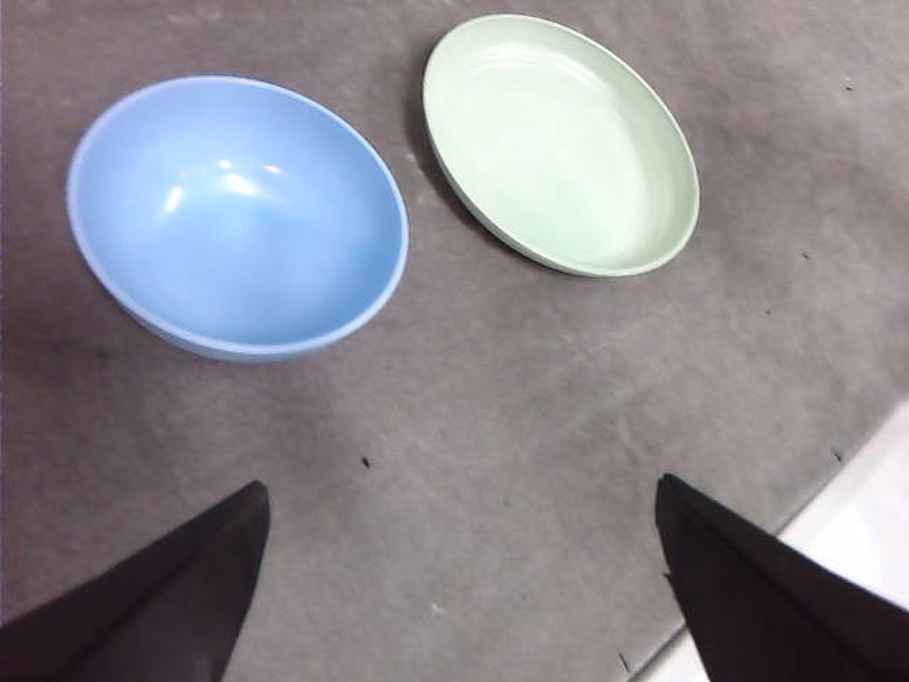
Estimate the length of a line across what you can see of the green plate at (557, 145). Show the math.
Physical span ≈ 19.8 cm
Edge pixels: (447, 36), (670, 259)
Span in pixels = √((670 − 447)² + (259 − 36)²) = 315 px
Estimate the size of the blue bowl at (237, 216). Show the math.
Physical span ≈ 13.4 cm
Edge pixels: (70, 218), (405, 218)
Span in pixels = 405 − 70 = 335 px
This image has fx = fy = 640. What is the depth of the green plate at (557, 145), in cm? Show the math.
Depth = focal length × physical span ÷ span in pixels = 640 × 19.8 ÷ 315 = 40.2 cm
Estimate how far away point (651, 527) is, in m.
0.35
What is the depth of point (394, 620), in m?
0.28
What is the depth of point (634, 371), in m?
0.39
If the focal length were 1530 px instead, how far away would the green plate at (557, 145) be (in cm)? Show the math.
Depth = focal length × physical span ÷ span in pixels = 1530 × 19.8 ÷ 315 = 96.2 cm
